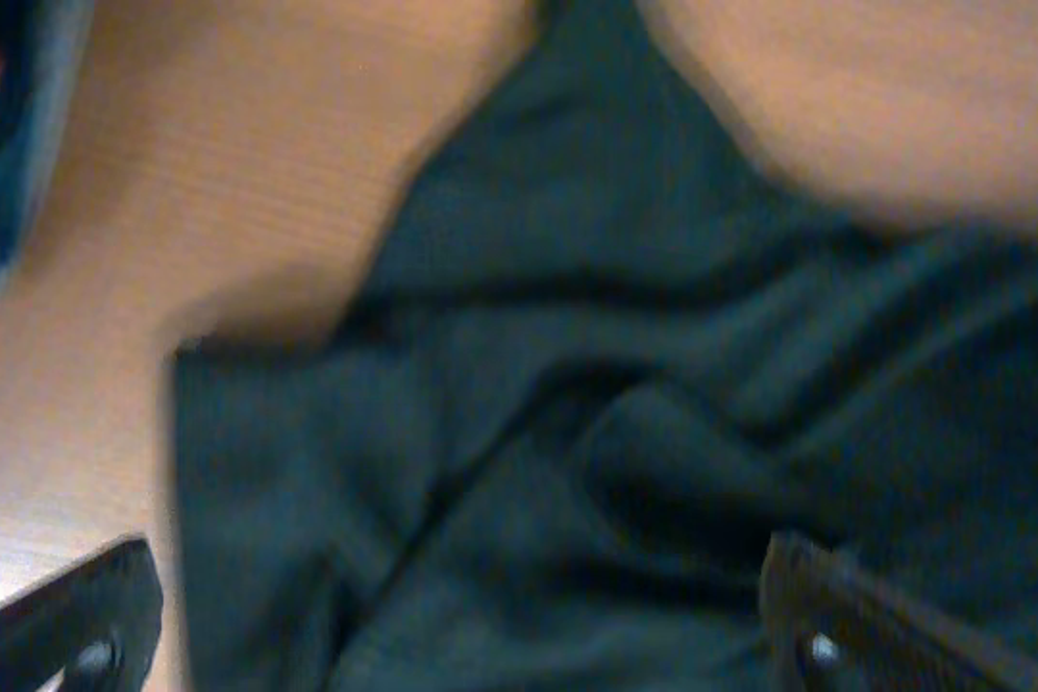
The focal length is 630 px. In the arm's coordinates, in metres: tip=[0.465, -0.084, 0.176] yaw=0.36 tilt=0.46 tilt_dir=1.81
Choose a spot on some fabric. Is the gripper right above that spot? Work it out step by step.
Fabric: at (644, 373)
Going straight down, the gripper lands at: (438, 422)
Error right in the image ~ 0.093 m
Error up in the image ~ 0.023 m
Image right, in the arm's axes = (cos(yaw), sin(yaw)) = (cos(0.36), sin(0.36)) = (0.936, 0.352)
Image up, in the arm's axes = (-sin(yaw), cos(yaw)) = (-0.352, 0.936)
Move = error right * image right + error up * image up = 0.093 * (0.936, 0.352) + 0.023 * (-0.352, 0.936) = (0.079, 0.054) m
New position = tip + move = (0.465, -0.084) + (0.079, 0.054) = (0.544, -0.030) m
Length of the move = sqrt(0.079**2 + 0.054**2) = 0.096 m
Lined up (within 0.02 m)? 0.096 >= 0.02, so no
